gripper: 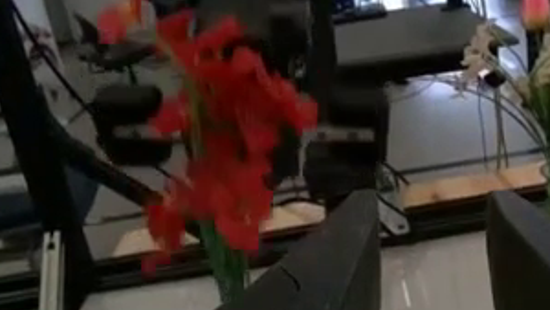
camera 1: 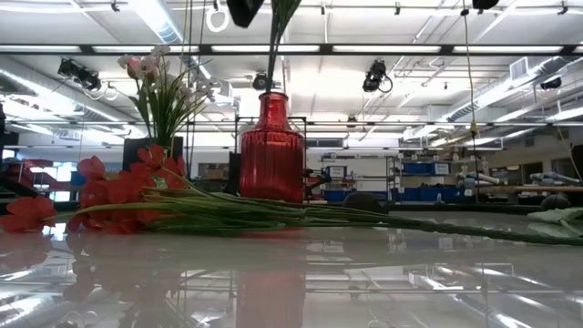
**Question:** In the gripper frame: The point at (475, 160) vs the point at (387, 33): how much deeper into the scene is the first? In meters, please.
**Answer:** It's 1.51 metres farther away.

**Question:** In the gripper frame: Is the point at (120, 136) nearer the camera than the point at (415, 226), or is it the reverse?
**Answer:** The point at (120, 136) is closest.

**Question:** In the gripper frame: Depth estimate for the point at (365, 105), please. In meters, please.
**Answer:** Looks like 0.37 metres.

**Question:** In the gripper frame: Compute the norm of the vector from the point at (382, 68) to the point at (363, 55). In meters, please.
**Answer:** The distance is about 0.07 metres.

